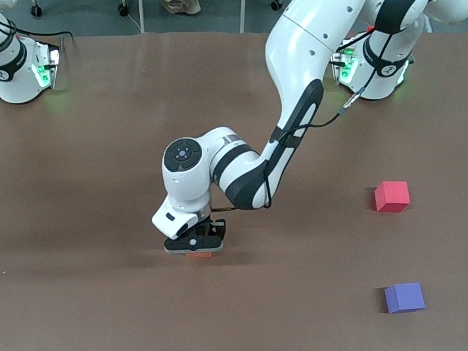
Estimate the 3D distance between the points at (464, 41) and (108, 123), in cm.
113.3
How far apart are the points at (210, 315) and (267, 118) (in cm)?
59.3
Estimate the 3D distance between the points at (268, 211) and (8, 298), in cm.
70.1
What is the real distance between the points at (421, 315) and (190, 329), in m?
0.561
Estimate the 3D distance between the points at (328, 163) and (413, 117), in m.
0.300
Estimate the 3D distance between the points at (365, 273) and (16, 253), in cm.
89.9
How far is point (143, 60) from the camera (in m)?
1.330
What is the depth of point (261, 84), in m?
1.296
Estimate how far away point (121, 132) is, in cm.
125.5
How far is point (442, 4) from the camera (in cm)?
91.6
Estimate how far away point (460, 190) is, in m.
1.168
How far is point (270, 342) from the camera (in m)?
1.036
